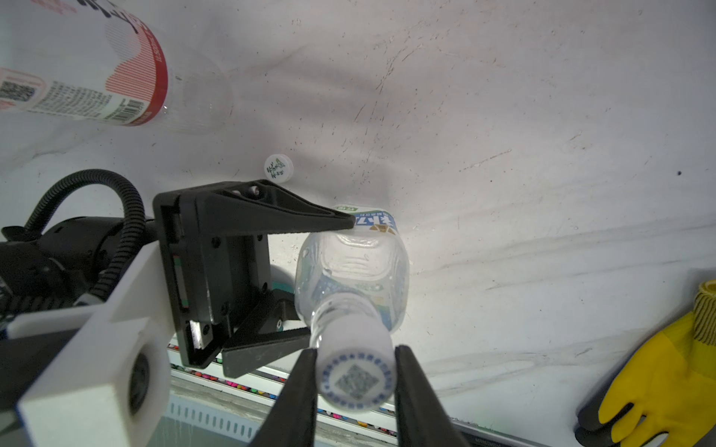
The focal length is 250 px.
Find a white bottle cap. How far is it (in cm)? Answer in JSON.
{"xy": [279, 165], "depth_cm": 27.5}
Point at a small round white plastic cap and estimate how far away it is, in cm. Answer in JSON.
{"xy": [356, 377], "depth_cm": 8.2}
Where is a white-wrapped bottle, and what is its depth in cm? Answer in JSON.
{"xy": [88, 66], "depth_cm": 13.5}
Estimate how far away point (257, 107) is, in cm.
27.7
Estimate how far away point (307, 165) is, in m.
0.284
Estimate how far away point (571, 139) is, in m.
0.254
